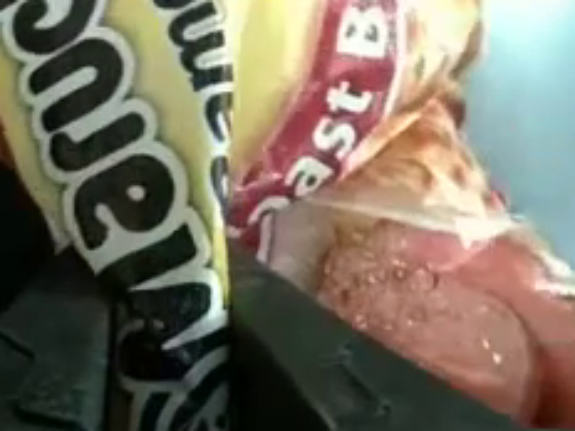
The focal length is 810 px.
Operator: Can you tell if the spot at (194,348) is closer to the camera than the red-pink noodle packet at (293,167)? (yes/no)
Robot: yes
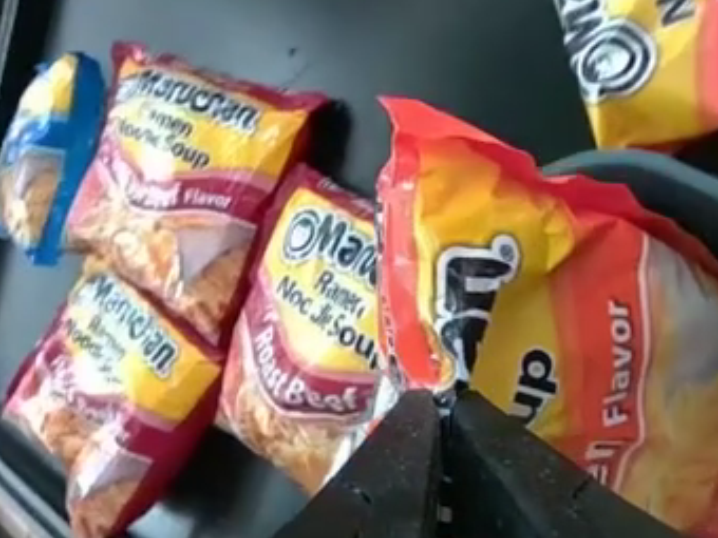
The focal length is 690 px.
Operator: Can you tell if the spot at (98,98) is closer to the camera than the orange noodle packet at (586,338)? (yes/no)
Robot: no
